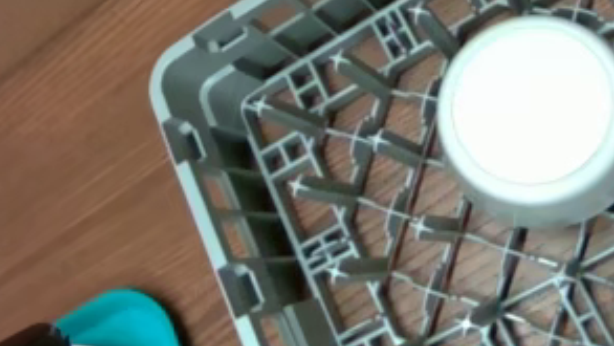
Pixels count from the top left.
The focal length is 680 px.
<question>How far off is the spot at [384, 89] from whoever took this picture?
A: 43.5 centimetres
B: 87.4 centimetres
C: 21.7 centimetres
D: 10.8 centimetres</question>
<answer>A</answer>
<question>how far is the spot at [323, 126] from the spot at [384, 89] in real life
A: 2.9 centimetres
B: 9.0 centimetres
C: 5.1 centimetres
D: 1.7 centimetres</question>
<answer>C</answer>
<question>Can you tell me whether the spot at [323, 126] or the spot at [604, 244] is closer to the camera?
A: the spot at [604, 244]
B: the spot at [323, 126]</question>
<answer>A</answer>
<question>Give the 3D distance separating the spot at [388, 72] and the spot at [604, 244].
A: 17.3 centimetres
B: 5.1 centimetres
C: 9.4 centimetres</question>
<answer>A</answer>
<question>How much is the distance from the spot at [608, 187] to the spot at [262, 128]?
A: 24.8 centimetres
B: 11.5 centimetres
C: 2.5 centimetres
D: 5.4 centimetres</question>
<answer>A</answer>
